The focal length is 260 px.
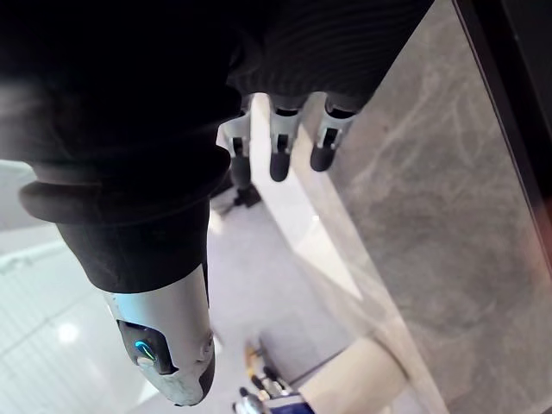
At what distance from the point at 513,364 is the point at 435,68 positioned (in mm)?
289

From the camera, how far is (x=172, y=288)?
2.59 inches

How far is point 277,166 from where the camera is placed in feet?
0.529

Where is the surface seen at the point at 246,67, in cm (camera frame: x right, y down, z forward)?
(-0.5, -3.6, 6.1)

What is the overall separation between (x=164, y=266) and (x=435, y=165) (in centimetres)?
23.4

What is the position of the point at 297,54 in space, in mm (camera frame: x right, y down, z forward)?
(7, -40, 62)

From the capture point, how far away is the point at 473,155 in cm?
21.7

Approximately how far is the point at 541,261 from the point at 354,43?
1.001 feet

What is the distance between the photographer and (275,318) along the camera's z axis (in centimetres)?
70.9

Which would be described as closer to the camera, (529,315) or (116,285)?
(116,285)

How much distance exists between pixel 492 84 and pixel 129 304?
300mm

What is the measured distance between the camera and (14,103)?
3.6 cm

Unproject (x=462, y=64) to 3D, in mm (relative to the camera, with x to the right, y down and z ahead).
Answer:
(161, -128, 208)

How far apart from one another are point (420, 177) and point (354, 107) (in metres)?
0.146

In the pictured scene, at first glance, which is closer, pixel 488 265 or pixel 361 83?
pixel 361 83

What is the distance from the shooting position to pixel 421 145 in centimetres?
21.2

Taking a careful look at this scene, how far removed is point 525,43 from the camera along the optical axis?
0.208m

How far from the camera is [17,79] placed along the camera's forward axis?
0.034 m

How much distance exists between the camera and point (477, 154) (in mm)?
217

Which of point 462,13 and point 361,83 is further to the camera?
point 462,13
